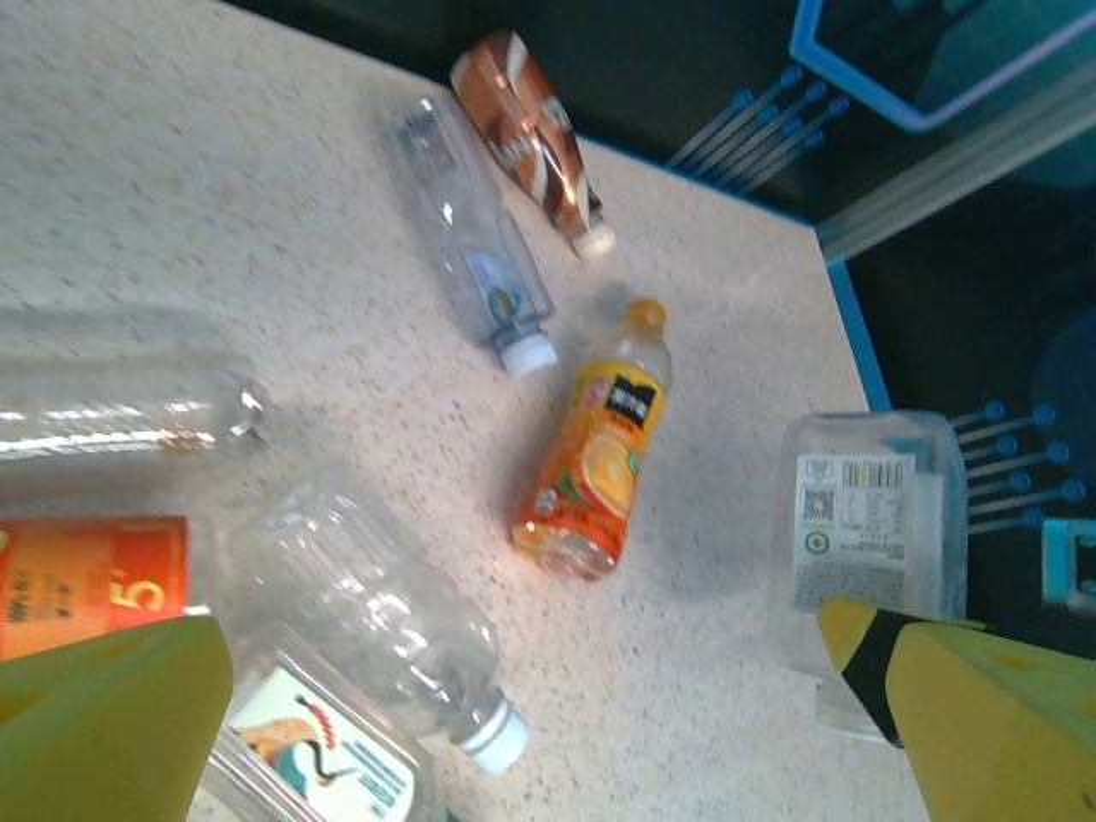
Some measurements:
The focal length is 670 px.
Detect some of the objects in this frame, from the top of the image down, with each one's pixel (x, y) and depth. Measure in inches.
clear plastic bottle: [495, 290]; 15.7 in
clear plastic container: [67, 425]; 9.7 in
clear plastic container: [870, 509]; 13.2 in
orange juice bottle: [572, 519]; 14.0 in
clear plastic bottle: [329, 565]; 12.9 in
clear plastic container: [297, 742]; 9.6 in

